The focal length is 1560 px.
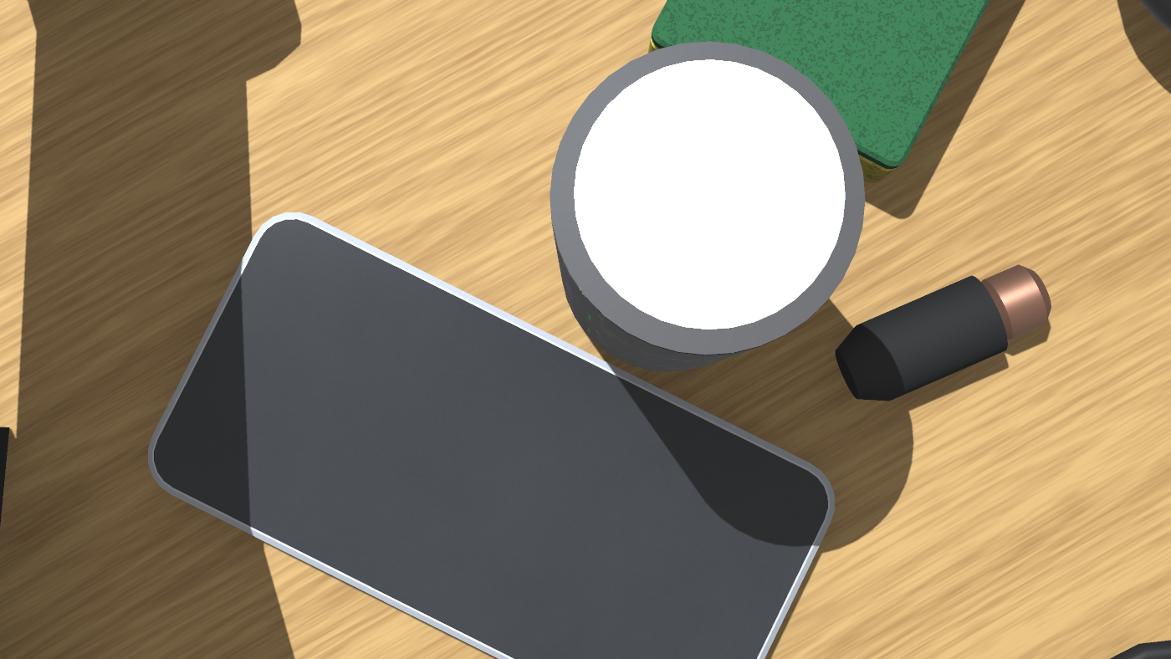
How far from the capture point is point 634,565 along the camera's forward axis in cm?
38.0

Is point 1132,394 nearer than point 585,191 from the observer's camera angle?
No

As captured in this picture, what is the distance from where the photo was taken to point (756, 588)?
38.0 cm

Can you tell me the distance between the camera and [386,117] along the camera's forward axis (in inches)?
15.49

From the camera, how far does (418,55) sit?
0.394m

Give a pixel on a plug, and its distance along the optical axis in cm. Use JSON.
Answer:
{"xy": [941, 333], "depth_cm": 37.1}

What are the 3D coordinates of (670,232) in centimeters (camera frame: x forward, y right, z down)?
(25.8, 1.4, -1.6)

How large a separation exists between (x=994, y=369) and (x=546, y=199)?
12.0cm

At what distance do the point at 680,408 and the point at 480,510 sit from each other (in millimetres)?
55

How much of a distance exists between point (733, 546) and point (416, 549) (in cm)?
7.8

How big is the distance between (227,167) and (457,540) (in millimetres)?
110

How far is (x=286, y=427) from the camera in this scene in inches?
15.02

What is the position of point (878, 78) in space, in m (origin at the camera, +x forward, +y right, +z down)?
(0.364, 0.069, -0.059)

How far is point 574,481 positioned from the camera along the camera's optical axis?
14.99 inches

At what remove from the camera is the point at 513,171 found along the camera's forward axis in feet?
1.289

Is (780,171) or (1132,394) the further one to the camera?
(1132,394)

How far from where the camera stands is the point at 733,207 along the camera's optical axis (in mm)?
258

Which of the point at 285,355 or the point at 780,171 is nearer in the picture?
the point at 780,171
